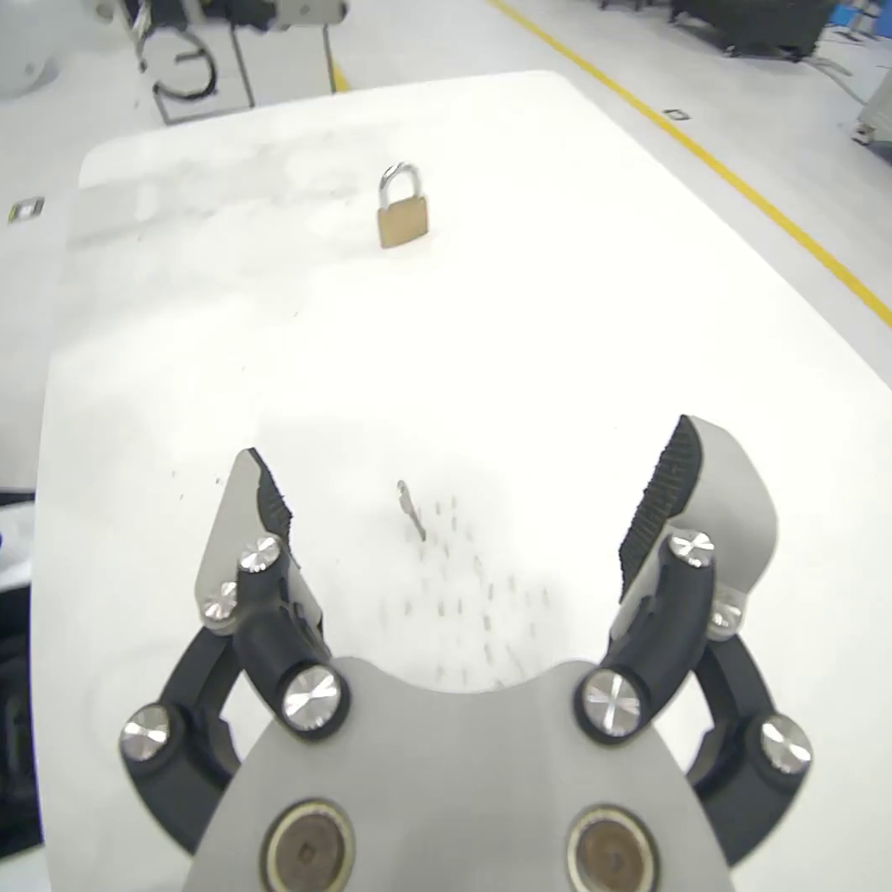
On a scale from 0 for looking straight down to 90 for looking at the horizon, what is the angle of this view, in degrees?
Approx. 27°
